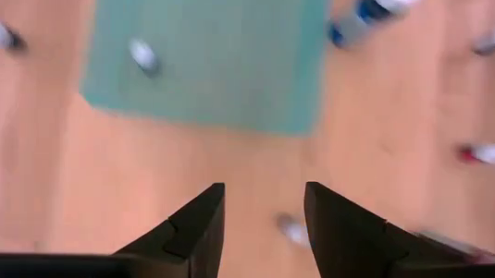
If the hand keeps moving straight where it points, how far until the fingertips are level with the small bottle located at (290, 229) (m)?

0.162 meters

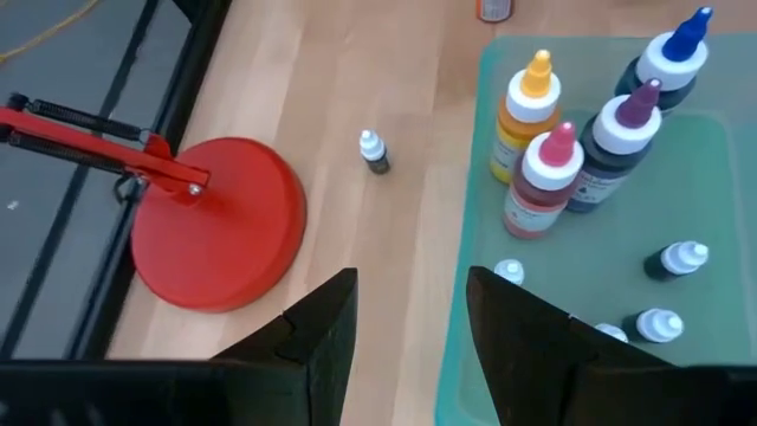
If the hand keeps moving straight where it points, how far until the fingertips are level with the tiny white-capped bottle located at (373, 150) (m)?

0.190 meters

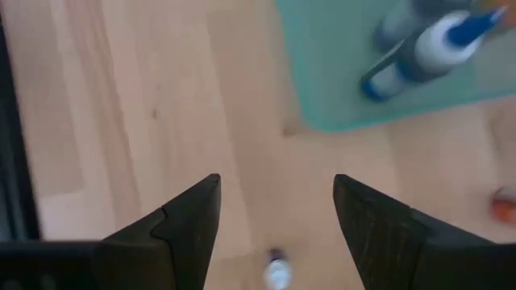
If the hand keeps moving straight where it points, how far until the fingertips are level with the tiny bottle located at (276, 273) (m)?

0.061 meters

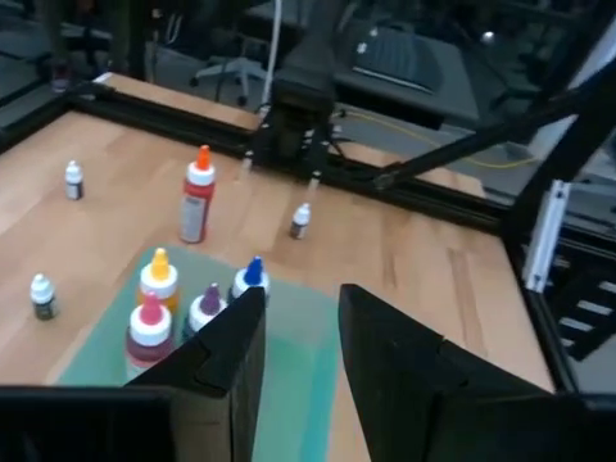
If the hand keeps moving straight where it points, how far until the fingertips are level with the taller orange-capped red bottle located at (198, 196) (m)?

0.342 meters

